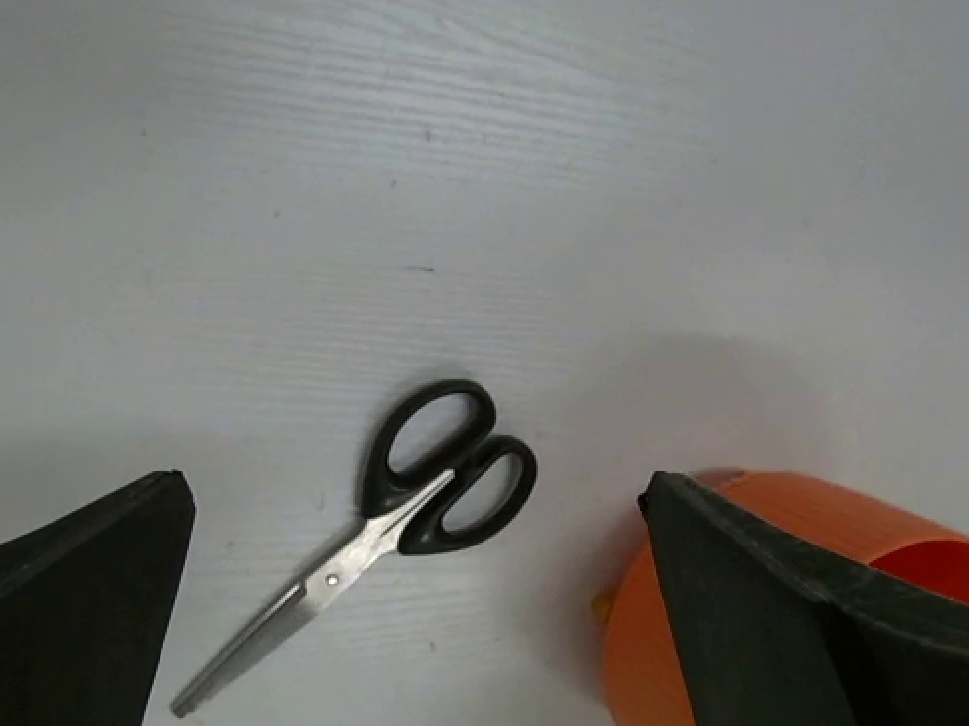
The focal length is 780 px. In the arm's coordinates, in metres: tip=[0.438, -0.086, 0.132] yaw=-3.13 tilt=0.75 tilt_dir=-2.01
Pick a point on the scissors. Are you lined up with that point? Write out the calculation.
Scissors: pixel (405, 505)
Where the gripper would land if lowered straight down: (296, 375)
Gap right in the image: about 0.035 m
Gap up in the image: about -0.050 m
Image right, in the arm's axes = (cos(yaw), sin(yaw)) = (cos(-3.13), sin(-3.13)) = (-1.000, -0.012)
Image up, in the arm's axes = (-sin(yaw), cos(yaw)) = (0.012, -1.000)
Move = gap right * image right + gap up * image up = 0.035 * (-1.000, -0.012) + (-0.050) * (0.012, -1.000) = (-0.036, 0.050) m
Goal = tip + move = (0.438, -0.086) + (-0.036, 0.050) = (0.402, -0.036) m
Distance to move = sqrt((-0.036)^2 + 0.050^2) = 0.062 m
Lined up (within 0.02 m)? 0.062 >= 0.02, so no
